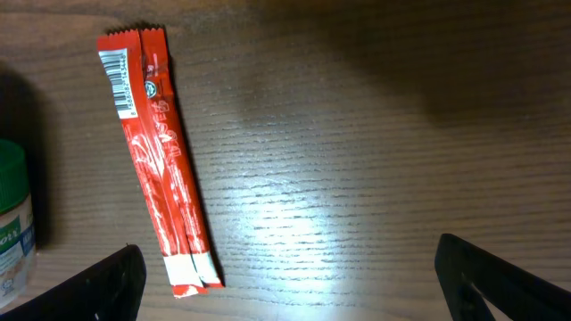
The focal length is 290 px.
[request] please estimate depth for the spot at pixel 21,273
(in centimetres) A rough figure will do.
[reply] About 15 cm.
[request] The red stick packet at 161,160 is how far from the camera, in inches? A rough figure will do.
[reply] Around 6 in.
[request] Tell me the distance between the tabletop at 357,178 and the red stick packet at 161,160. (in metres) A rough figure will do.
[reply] It comes to 0.10 m.
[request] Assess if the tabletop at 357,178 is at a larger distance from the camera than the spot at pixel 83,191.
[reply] No.
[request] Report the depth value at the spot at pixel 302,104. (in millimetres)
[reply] Close to 143 mm.
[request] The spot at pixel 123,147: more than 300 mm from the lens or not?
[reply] No.
